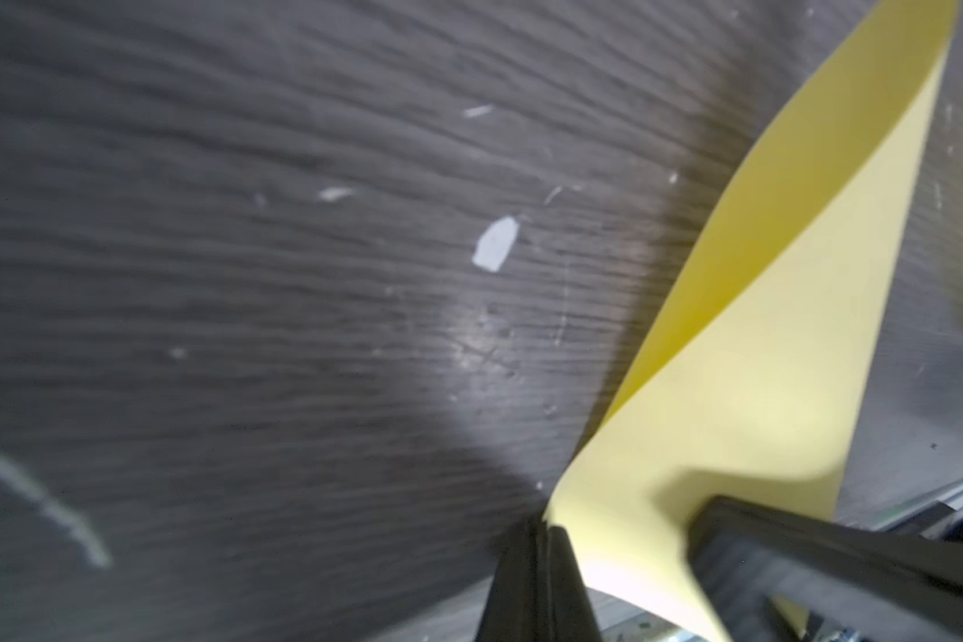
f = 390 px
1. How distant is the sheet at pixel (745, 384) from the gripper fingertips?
6.3 centimetres
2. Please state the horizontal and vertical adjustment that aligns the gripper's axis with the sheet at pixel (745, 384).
4.6 centimetres right; 4.3 centimetres up
